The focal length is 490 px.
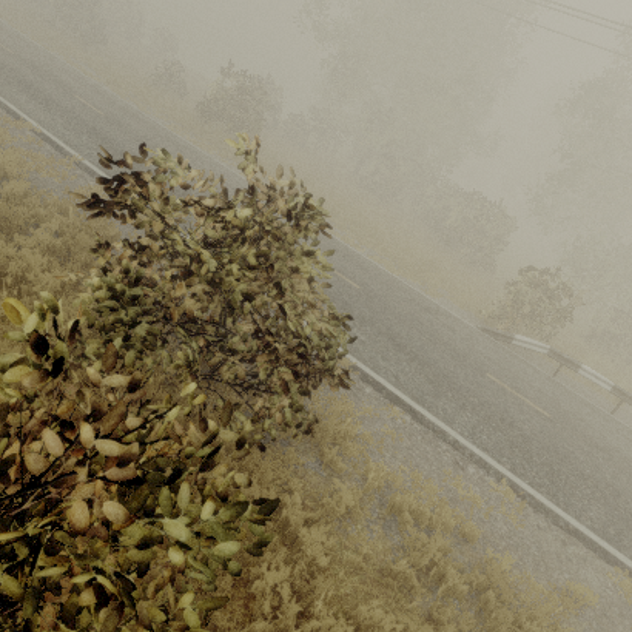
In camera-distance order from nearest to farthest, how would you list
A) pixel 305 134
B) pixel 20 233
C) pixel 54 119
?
1. pixel 20 233
2. pixel 54 119
3. pixel 305 134

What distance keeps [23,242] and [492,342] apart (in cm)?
1267

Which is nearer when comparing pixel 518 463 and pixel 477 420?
pixel 518 463

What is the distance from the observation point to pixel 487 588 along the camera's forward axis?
654cm

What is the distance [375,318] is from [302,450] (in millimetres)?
5744

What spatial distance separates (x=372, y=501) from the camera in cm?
702

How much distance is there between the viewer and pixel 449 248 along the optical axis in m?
26.0

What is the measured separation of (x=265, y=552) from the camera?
5.71 m

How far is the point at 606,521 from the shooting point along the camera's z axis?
8938 mm

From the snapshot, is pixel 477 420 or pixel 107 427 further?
pixel 477 420

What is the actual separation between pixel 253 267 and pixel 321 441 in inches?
153

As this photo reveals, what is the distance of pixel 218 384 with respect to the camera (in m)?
7.72

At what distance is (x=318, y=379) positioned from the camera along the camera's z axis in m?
7.13

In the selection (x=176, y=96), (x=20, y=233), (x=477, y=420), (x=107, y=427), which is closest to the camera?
(x=107, y=427)

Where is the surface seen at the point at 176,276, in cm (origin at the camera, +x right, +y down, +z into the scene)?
(-148, -42, 531)

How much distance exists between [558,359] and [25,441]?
612 inches

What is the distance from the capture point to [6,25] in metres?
25.3

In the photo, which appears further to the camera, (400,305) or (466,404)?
(400,305)

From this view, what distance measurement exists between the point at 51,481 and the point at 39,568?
24.3 inches

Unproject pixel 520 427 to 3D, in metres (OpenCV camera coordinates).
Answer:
(4.47, 2.44, 10.65)

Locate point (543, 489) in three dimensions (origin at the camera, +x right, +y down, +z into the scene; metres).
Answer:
(4.20, 3.20, 9.00)

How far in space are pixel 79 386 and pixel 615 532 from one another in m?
9.23

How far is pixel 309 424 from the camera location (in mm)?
6549
